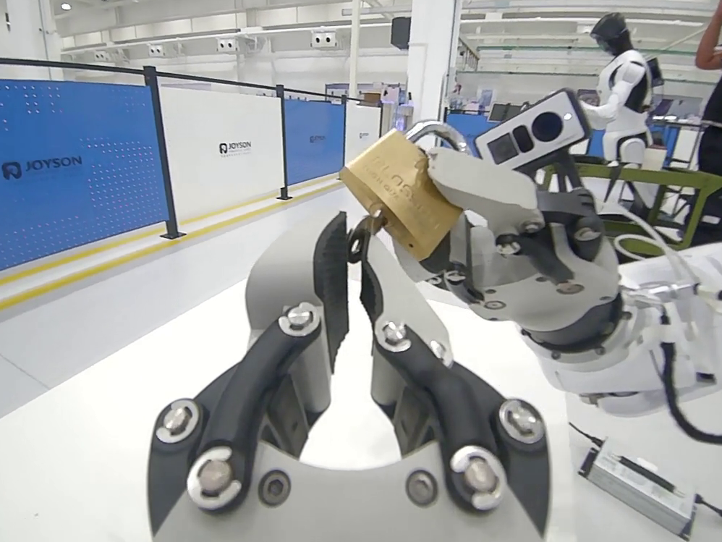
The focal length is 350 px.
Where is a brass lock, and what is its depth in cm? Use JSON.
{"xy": [386, 178], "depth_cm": 12.8}
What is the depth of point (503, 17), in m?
5.73
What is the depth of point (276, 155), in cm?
358.0
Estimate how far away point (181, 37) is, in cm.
629.1
